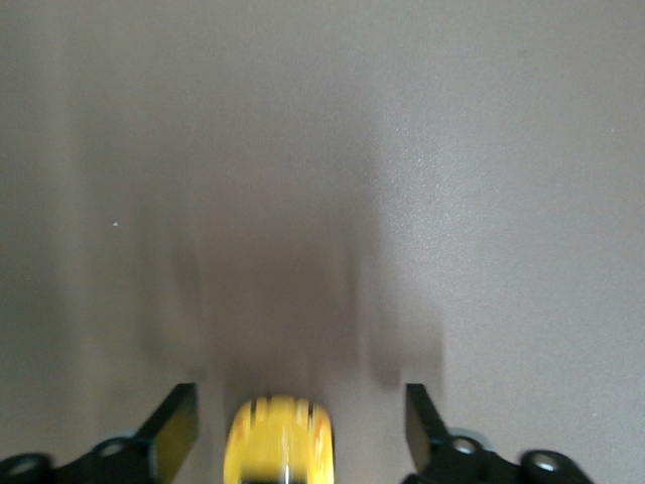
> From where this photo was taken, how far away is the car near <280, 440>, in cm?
15.2 centimeters
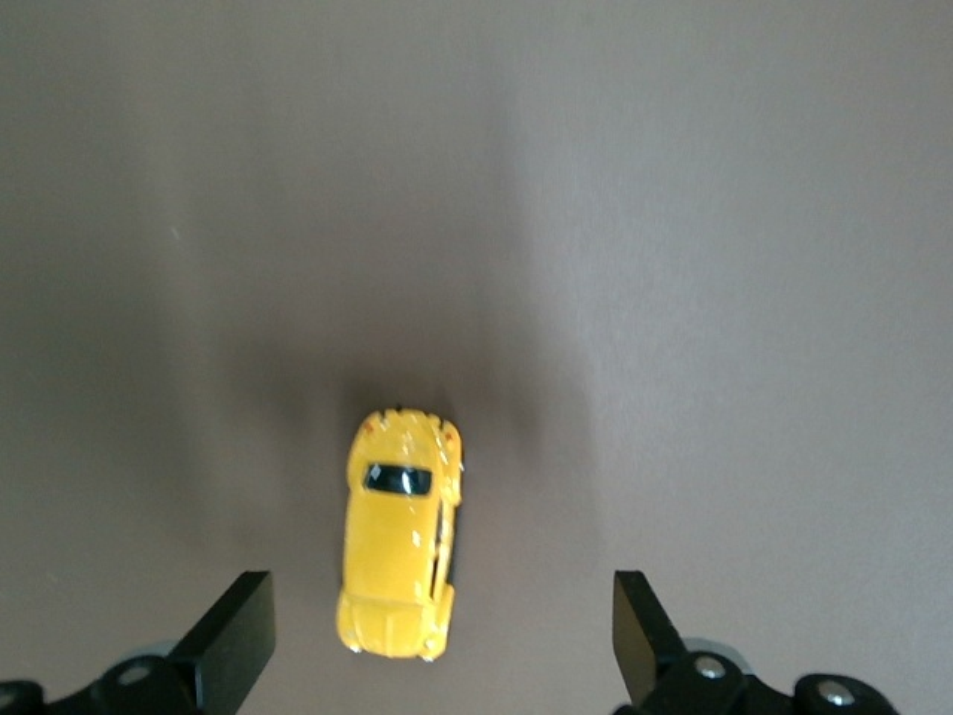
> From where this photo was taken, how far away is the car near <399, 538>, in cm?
21.4 centimeters
